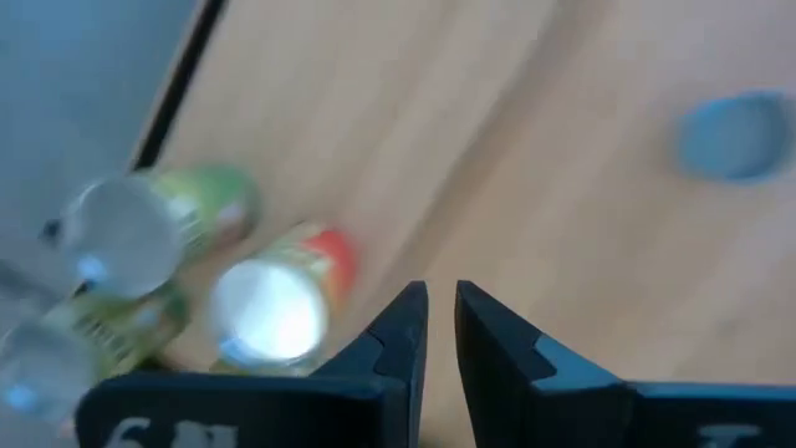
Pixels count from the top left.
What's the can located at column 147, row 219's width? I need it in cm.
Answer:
5 centimetres.
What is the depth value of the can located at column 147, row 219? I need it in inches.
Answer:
9 inches.
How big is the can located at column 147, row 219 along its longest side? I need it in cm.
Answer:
12 centimetres.
